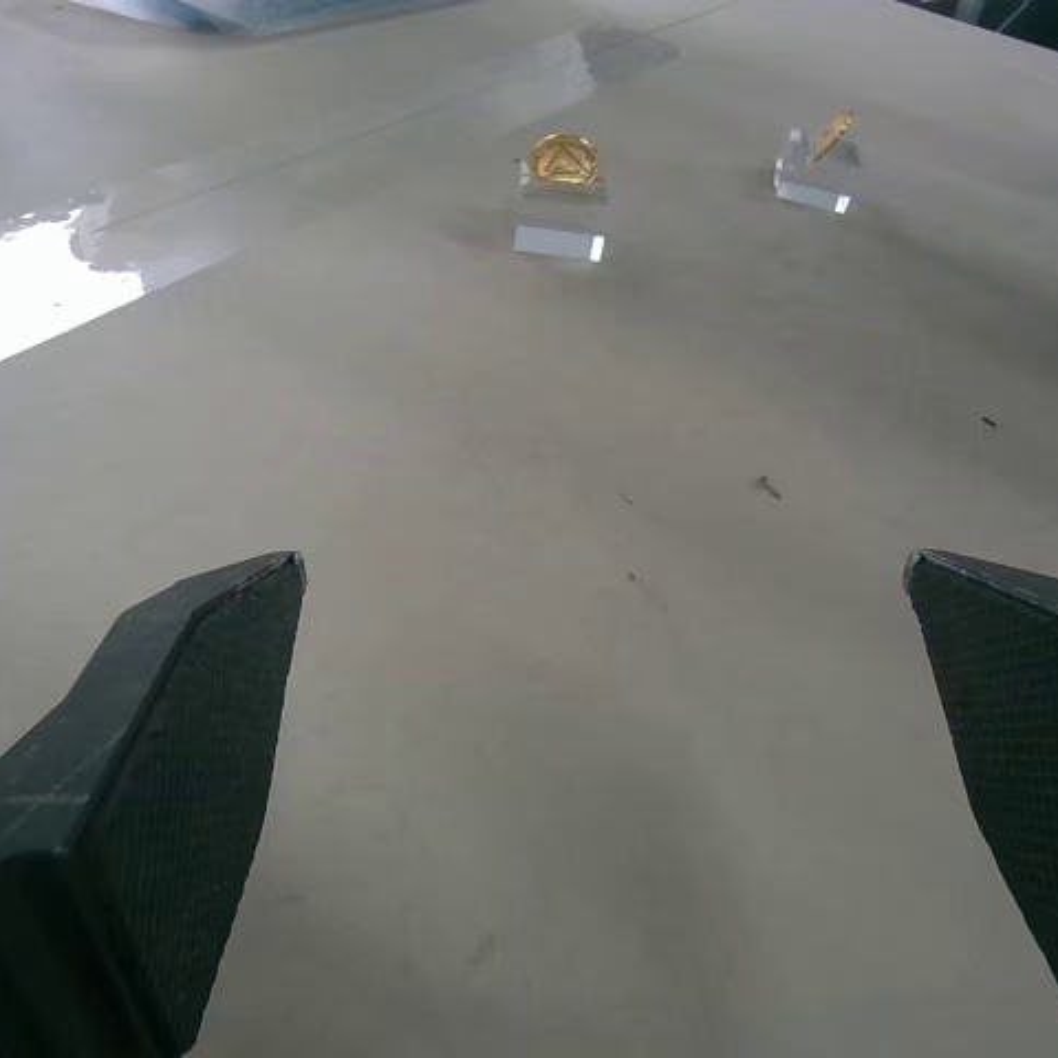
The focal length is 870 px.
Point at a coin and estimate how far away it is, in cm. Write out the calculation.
Position in the image: (563, 159)
Opposite edges: (532, 158), (598, 158)
Span in pixels = 598 - 532 = 66 px
Real span ~ 2.2 cm
Distance from the camera = focal length * real span / span in pixels = 870 * 2.2 / 66 = 29.0 cm
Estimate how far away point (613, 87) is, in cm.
41.5
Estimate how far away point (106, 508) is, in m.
0.178
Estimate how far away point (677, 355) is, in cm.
25.1
